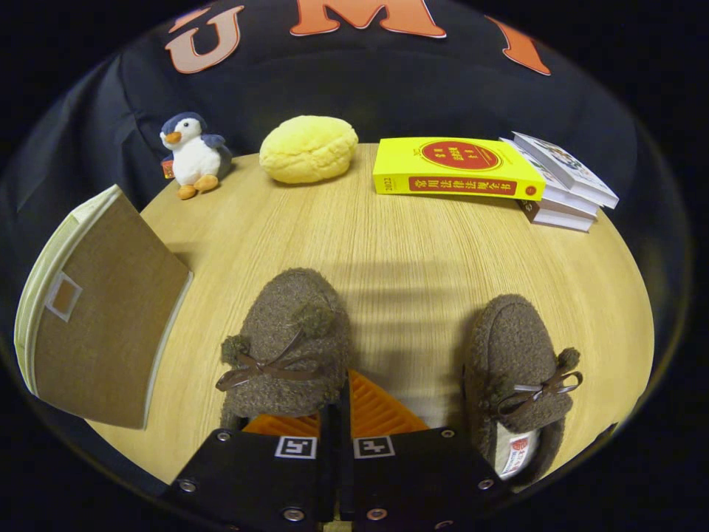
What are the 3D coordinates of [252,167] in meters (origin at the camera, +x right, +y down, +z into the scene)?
(-0.222, -0.257, 0.468)

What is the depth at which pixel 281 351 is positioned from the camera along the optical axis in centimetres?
11.1

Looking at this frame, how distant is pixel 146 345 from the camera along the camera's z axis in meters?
0.175

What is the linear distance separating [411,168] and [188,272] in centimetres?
35.4

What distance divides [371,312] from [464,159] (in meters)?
0.313

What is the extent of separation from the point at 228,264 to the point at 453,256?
0.944ft

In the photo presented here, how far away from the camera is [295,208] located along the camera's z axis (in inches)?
13.96

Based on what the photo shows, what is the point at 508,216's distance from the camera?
1.037ft

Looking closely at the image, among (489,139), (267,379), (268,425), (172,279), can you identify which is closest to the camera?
(268,425)

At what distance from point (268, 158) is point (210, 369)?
0.348 meters

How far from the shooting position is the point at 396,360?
0.685 ft

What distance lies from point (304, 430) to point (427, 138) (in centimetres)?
51.9

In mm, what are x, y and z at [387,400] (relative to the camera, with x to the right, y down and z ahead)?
(17, 75, 102)

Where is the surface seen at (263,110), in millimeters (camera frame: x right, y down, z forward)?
(-235, -490, 493)

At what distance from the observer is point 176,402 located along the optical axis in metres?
0.167

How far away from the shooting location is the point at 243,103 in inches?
18.40

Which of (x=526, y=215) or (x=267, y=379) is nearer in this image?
(x=267, y=379)

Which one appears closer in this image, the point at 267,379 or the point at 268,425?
the point at 268,425

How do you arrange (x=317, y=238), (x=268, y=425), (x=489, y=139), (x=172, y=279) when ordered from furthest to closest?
(x=489, y=139)
(x=317, y=238)
(x=172, y=279)
(x=268, y=425)

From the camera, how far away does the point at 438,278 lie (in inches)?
10.36

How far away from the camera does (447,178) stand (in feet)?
1.022

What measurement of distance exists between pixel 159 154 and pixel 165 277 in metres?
0.786

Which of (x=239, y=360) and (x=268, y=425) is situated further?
(x=239, y=360)
